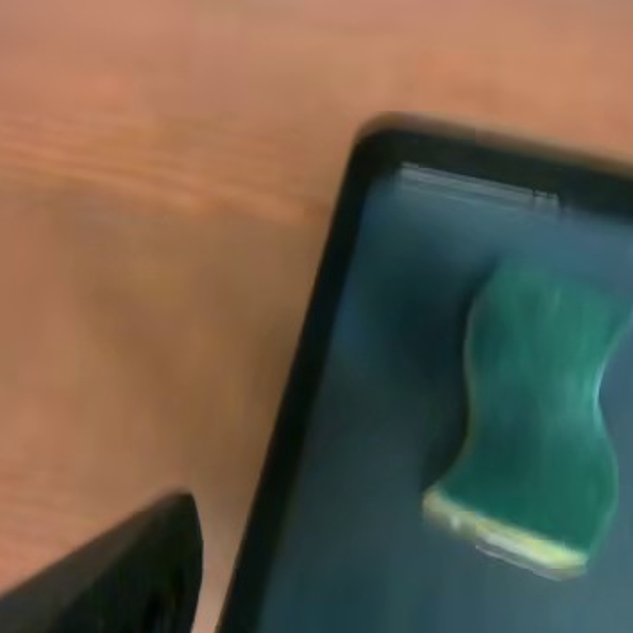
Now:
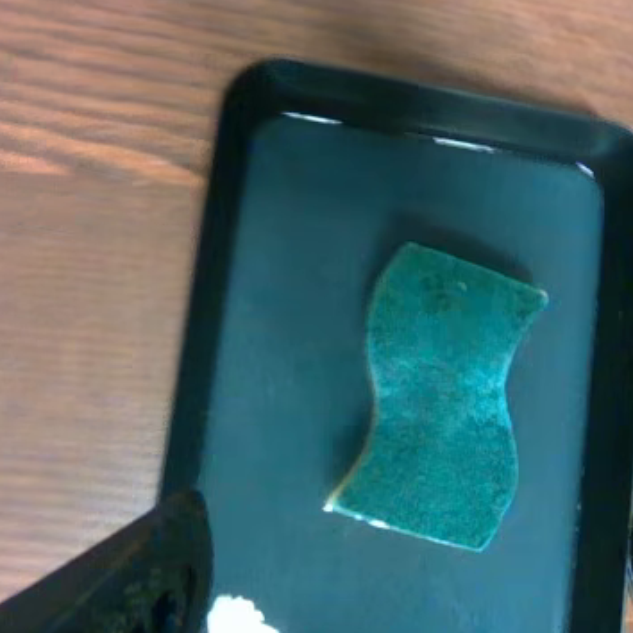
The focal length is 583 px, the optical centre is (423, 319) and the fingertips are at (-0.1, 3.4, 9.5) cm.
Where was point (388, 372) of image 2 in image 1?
[486, 377]
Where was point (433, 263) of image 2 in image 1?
[528, 279]
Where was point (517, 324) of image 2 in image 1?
[608, 336]
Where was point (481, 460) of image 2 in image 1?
[582, 463]
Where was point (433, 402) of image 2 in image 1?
[530, 405]
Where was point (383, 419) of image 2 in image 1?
[481, 420]
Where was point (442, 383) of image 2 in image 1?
[538, 387]
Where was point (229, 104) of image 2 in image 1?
[357, 155]
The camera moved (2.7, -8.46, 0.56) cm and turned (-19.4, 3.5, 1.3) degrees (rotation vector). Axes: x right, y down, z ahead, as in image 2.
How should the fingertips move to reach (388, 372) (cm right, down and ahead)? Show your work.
In image 1: (486, 377)
Lens distortion: small
Corrected for the turn = (486, 377) rotated by (19.4, -3.5, -1.3) degrees = (450, 176)
Shift in y = 176 - 372 = -196 px
Pixels from centre = 176 - 319 = -143 px
Depth = (focal length * move down - pixels from centre * move ahead) / shift = (583 * (-8.46) - (-143) * 0.56) / (-196) = (-4932.18 - (-80.08)) / (-196) = -4852.1 / (-196) = 24.8 cm
Right of the camera = (x - centre x) * depth / focal length = (388 - 423) * 24.8 / 583 = -1.5 cm
Down from the camera = (y - centre y) * depth / focal length = (372 - 319) * 24.8 / 583 = 2.3 cm
Offset = (right, down, depth) - fingertips = (-1.5, 2.3, 24.8) - (-0.1, 3.4, 9.5) = (-1.4, -1.1, 15.3) cm
Between the fingers? no
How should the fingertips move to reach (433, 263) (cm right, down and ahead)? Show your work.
In image 1: (528, 279)
Lens distortion: small
Corrected for the turn = (528, 279) rotated by (19.4, -3.5, -1.3) degrees = (495, 67)
Shift in y = 67 - 263 = -196 px
Pixels from centre = 67 - 319 = -252 px
Depth = (focal length * move down - pixels from centre * move ahead) / shift = (583 * (-8.46) - (-252) * 0.56) / (-196) = (-4932.18 - (-141.12)) / (-196) = -4791.06 / (-196) = 24.4 cm
Right of the camera = (x - centre x) * depth / focal length = (433 - 423) * 24.4 / 583 = 0.4 cm
Down from the camera = (y - centre y) * depth / focal length = (263 - 319) * 24.4 / 583 = -2.3 cm
Offset = (right, down, depth) - fingertips = (0.4, -2.3, 24.4) - (-0.1, 3.4, 9.5) = (0.5, -5.7, 14.9) cm
Between the fingers? no
